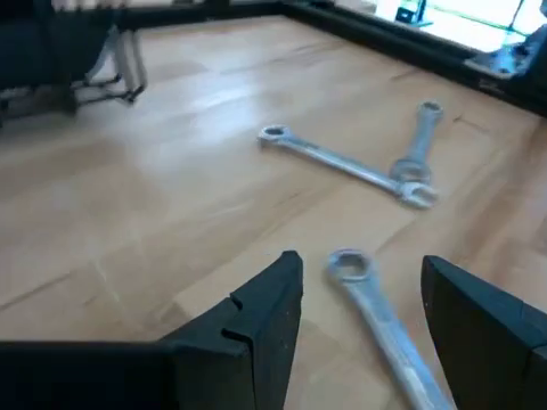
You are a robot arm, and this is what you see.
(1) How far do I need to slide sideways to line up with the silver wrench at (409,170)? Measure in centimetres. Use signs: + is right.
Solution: 4.7
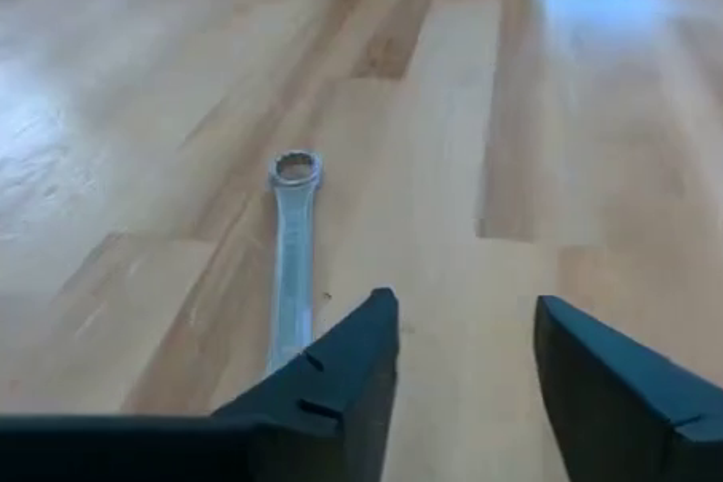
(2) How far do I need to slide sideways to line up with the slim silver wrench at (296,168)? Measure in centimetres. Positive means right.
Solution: -6.4
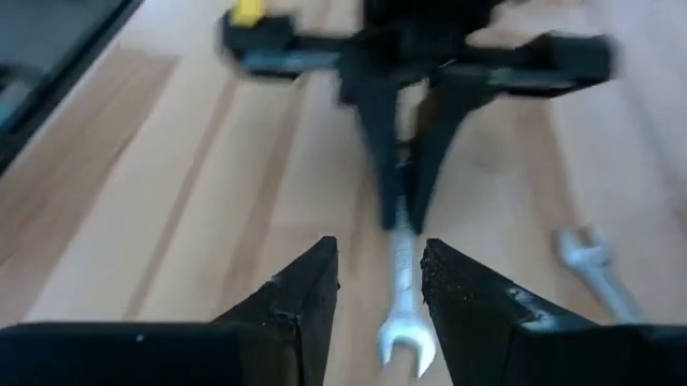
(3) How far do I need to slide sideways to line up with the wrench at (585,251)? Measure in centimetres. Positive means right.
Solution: 11.9
